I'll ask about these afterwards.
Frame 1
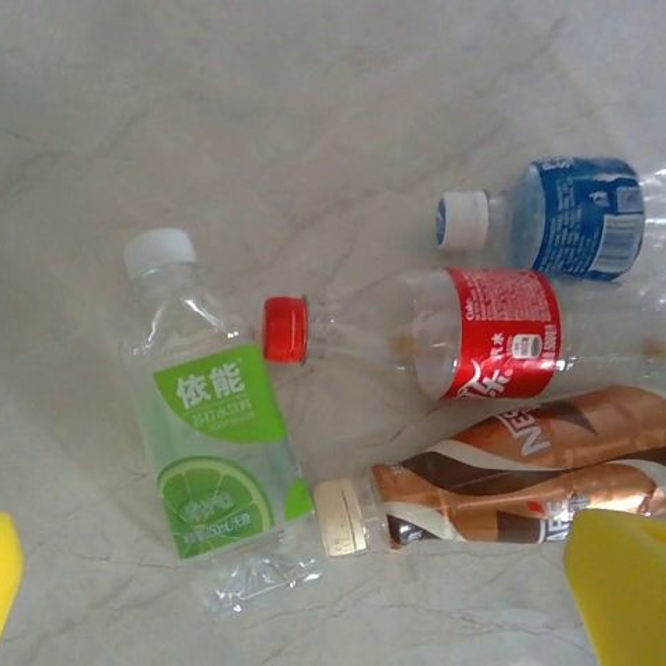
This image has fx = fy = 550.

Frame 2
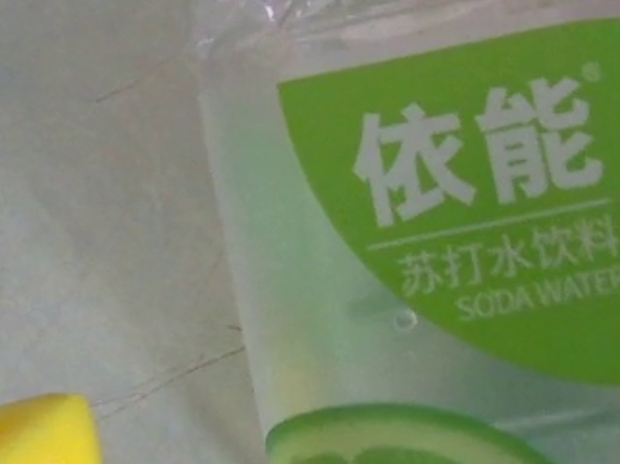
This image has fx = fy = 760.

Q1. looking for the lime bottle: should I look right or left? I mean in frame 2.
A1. right

